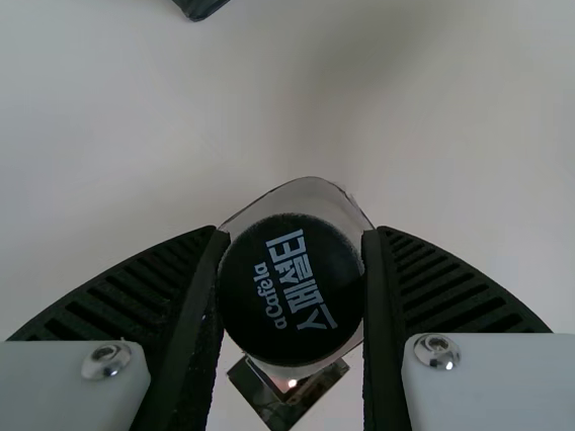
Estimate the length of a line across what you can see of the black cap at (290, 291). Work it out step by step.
Actual size ≈ 4.1 cm
Edges: (290, 213), (290, 365)
Apparent size = 365 − 213 = 152 px
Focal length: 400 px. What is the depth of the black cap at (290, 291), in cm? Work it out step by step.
Distance from the camera = focal length × actual size ÷ apparent size = 400 × 4.1 ÷ 152 = 10.8 cm
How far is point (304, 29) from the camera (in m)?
0.348
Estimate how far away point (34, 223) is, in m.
0.305
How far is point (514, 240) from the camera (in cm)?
31.6
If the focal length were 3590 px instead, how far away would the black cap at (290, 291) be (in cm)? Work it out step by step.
Distance from the camera = focal length × actual size ÷ apparent size = 3590 × 4.1 ÷ 152 = 96.8 cm
